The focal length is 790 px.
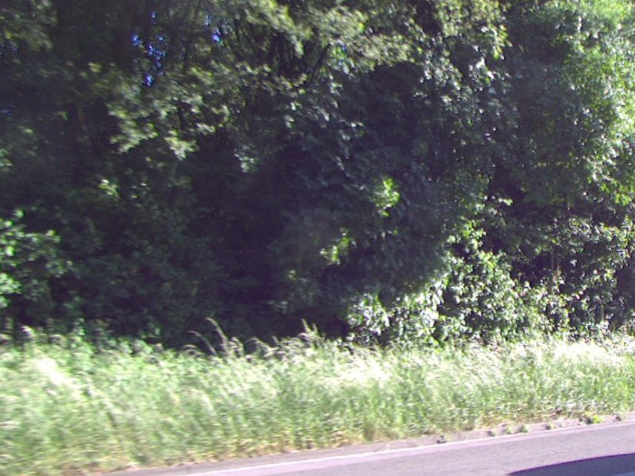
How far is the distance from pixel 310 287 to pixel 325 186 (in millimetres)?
1611

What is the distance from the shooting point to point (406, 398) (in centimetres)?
1026

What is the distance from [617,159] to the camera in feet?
44.6

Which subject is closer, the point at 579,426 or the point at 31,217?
the point at 579,426

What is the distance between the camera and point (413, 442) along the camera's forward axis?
32.4 feet

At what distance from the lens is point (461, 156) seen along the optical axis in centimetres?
1406

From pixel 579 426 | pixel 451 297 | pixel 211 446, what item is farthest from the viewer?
pixel 451 297

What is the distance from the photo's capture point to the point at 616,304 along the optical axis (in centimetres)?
1876

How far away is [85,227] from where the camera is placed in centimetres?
1178

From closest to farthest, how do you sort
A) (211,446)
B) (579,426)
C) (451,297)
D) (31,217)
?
(211,446) → (579,426) → (31,217) → (451,297)

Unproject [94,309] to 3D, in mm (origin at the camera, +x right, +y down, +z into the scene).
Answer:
(-3245, 1030, 11870)

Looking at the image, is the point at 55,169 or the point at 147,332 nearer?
the point at 147,332

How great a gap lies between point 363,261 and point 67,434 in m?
6.64

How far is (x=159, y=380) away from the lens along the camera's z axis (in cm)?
1028

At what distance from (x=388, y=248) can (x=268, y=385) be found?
4551 millimetres

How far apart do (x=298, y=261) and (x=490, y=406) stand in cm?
375

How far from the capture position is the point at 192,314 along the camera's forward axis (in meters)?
12.5

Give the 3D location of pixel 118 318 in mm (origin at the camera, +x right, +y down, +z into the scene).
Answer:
(-2982, 1182, 12189)

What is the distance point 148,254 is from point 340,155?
3.37 meters

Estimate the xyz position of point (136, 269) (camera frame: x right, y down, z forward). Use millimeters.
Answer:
(-2703, 471, 12168)

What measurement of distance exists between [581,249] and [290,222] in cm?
965

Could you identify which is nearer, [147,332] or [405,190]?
[147,332]

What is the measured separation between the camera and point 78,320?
38.7ft
